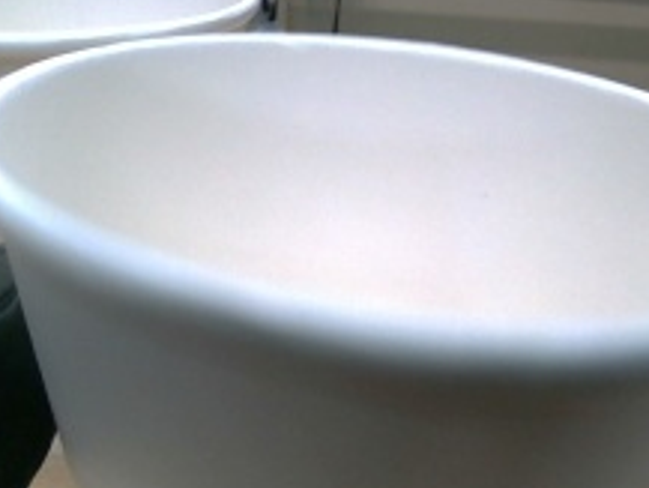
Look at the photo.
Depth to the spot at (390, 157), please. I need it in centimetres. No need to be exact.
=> roughly 10cm
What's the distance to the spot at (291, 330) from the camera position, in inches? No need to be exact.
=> roughly 2in
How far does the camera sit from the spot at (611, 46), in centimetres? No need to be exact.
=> roughly 147cm
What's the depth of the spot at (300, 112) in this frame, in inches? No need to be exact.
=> roughly 4in
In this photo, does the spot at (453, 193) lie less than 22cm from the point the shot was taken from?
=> yep
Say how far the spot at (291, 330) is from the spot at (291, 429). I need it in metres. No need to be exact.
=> roughly 0.01m
